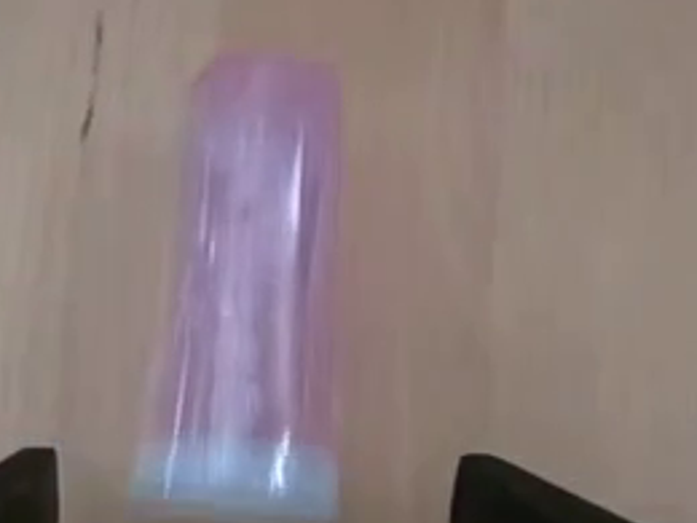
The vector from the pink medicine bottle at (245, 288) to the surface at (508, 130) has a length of 4.8 cm.
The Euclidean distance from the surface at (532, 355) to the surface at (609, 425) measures 1.4 cm.
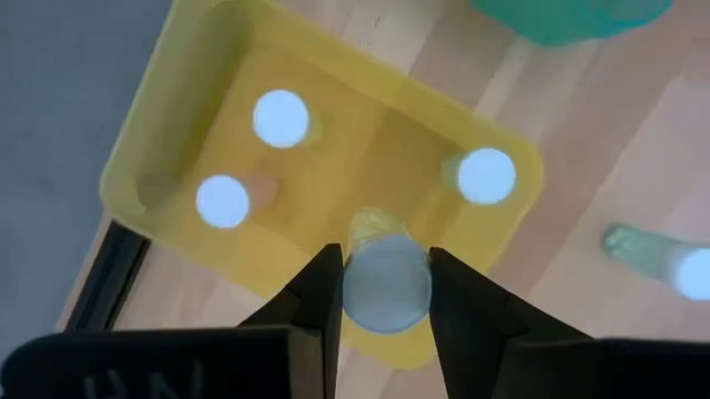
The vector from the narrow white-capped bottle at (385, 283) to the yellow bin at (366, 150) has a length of 14.3 cm.
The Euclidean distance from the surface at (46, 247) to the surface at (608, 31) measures 35.9 cm.
